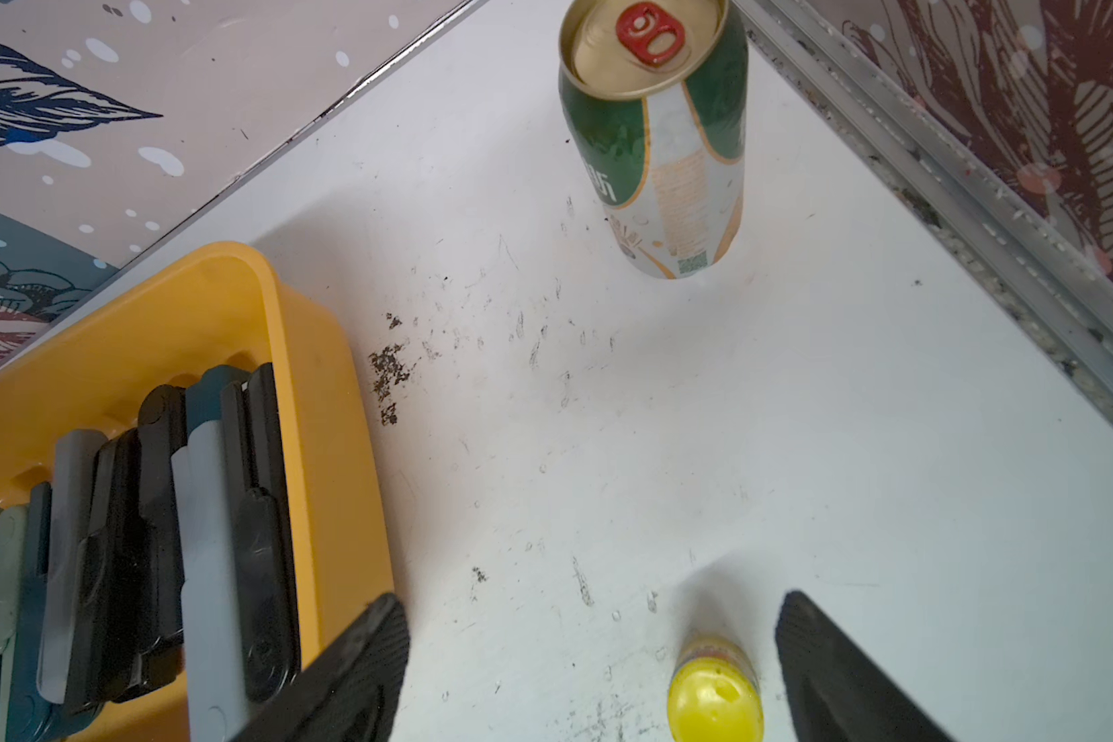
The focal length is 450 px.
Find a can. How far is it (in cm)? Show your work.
Location: (651, 31)
Edge pixels: (566, 119), (743, 119)
Size in the image = 743 - 566 = 177 px
Actual size ≈ 6.0 cm
Distance from the camera = focal length * actual size / size in the image = 450 * 6.0 / 177 = 15.3 cm
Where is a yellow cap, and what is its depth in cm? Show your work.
Location: (713, 703)
Edge pixels: (668, 711), (761, 711)
Size in the image = 761 - 668 = 93 px
Actual size ≈ 3.2 cm
Distance from the camera = focal length * actual size / size in the image = 450 * 3.2 / 93 = 15.5 cm
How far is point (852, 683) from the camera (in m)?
0.070
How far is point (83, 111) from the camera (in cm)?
32.5
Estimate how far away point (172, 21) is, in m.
0.310
